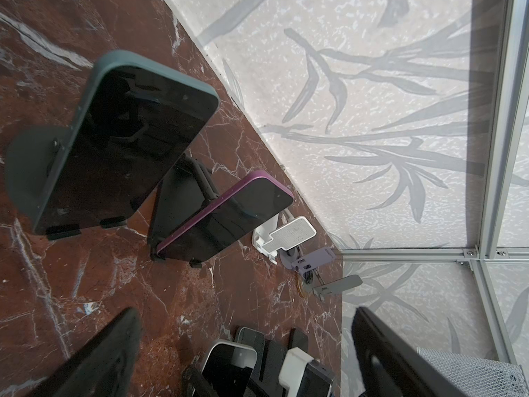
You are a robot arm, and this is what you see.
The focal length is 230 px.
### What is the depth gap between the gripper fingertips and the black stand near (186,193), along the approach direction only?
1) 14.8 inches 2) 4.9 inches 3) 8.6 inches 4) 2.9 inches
3

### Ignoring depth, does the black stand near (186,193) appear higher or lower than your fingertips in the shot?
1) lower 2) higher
2

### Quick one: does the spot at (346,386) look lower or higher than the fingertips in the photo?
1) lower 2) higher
1

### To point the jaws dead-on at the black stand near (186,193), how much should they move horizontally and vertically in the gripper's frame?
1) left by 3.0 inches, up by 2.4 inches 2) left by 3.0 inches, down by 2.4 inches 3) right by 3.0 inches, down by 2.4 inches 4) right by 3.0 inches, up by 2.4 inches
2

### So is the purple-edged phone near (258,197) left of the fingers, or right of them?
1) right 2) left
1

